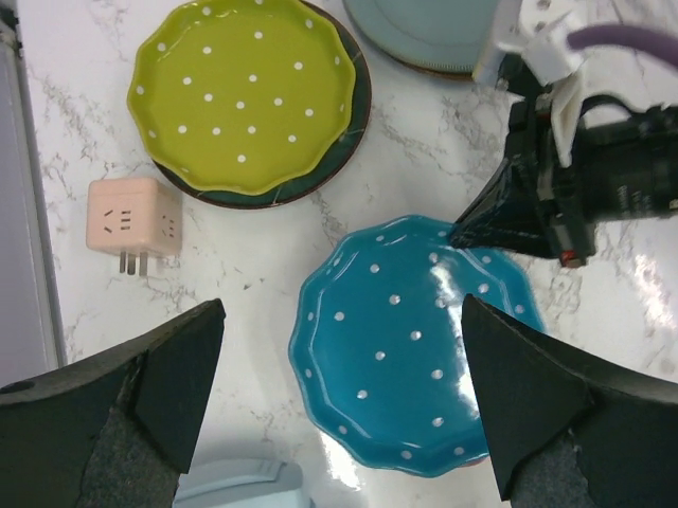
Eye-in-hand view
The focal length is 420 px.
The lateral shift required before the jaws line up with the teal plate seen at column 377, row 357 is 28mm to the right.
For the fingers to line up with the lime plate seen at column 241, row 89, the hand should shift 92mm to the left.
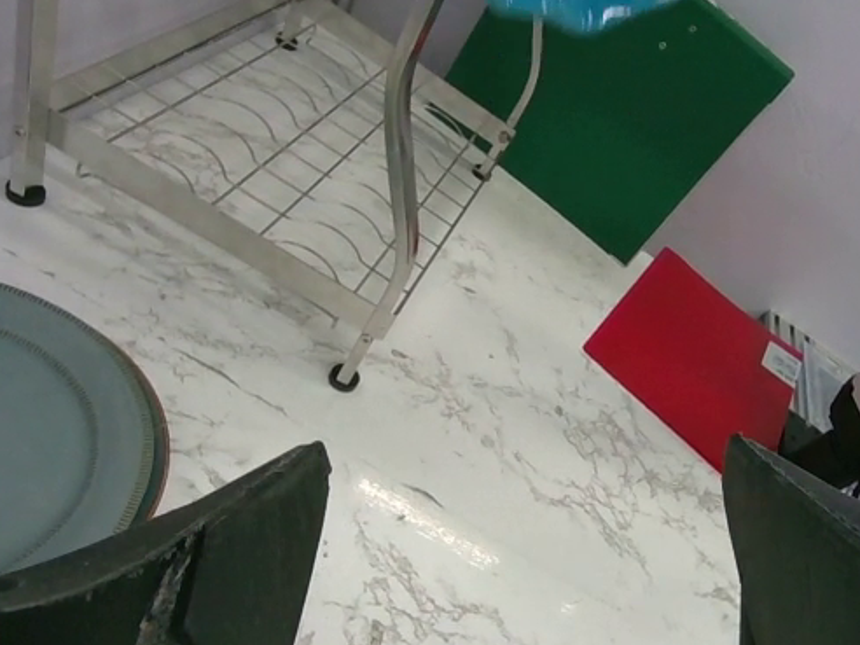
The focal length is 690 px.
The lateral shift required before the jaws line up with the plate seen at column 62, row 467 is 258mm to the left.
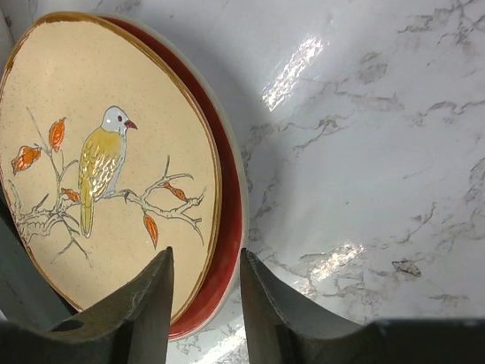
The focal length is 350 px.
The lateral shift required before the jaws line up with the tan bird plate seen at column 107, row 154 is 63mm to the left.
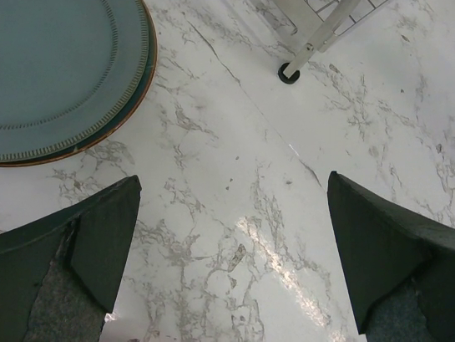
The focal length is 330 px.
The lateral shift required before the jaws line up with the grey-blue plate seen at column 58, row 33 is 155mm to the left.
